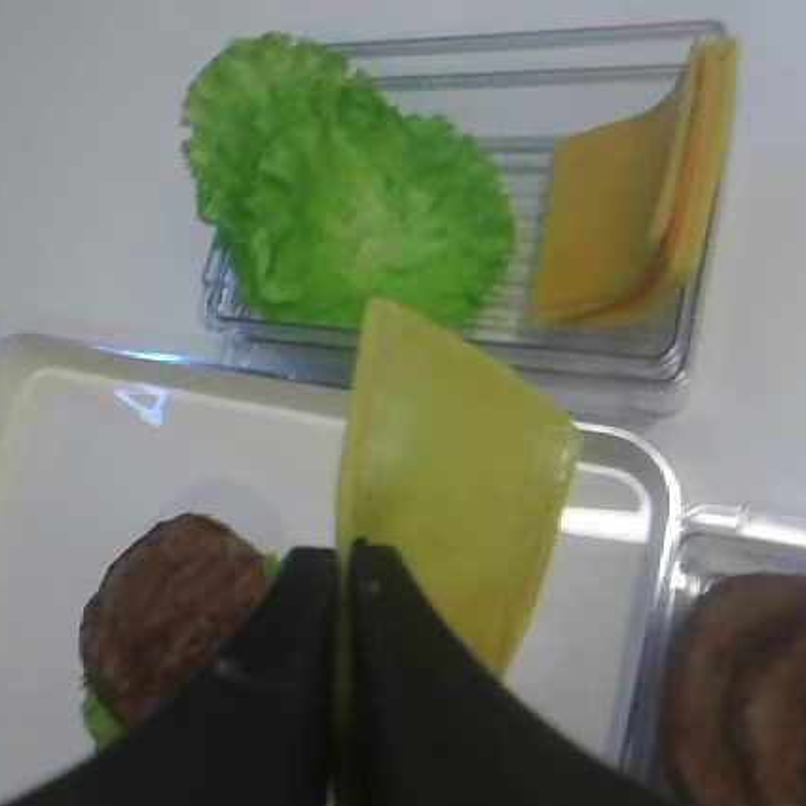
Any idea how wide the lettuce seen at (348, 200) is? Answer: Around 143 mm.
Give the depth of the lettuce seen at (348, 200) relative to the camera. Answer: Around 409 mm.
